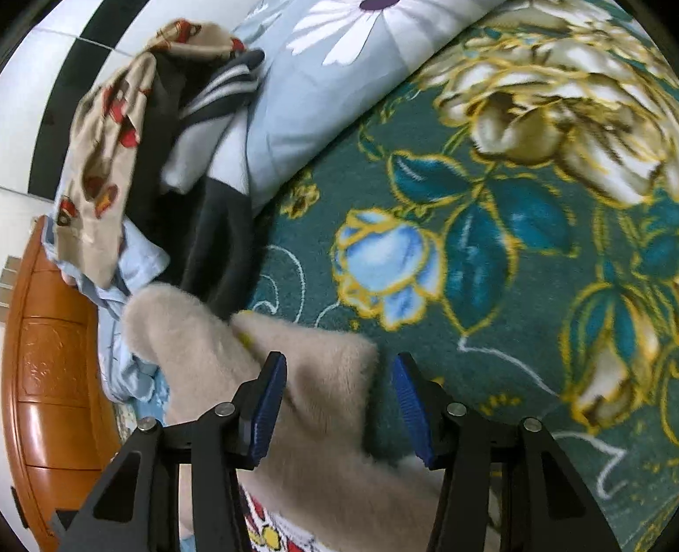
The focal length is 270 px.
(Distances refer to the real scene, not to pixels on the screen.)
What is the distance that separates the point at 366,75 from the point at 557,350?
0.214 m

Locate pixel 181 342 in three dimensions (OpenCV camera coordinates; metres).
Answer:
(-0.088, 0.036, 0.127)

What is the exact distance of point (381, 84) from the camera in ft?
0.544

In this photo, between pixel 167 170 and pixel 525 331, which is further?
pixel 167 170

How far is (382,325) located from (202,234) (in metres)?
0.161

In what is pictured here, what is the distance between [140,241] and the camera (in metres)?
0.194

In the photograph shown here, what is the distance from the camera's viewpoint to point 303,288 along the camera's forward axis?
0.629 ft

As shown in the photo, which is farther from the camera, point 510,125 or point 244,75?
point 244,75

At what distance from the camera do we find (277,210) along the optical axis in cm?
22.9

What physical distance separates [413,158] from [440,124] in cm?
3.2

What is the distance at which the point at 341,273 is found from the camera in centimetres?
17.4

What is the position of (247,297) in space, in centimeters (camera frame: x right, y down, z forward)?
(-8.2, 1.9, 22.9)

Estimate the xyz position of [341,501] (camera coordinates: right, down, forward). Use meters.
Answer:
(0.001, 0.096, 0.085)

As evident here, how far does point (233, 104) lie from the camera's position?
19.3cm

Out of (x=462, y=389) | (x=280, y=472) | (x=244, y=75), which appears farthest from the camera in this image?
(x=244, y=75)

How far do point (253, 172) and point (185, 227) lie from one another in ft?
0.268

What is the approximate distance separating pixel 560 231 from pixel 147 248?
299 millimetres

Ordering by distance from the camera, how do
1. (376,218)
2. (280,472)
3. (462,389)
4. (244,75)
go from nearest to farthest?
(280,472), (462,389), (376,218), (244,75)

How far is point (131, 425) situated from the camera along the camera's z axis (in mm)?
508

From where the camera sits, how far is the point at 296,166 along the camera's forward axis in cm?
20.8

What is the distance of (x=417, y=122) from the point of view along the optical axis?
15.8 cm

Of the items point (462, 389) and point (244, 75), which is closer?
point (462, 389)

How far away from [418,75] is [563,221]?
15.6 centimetres
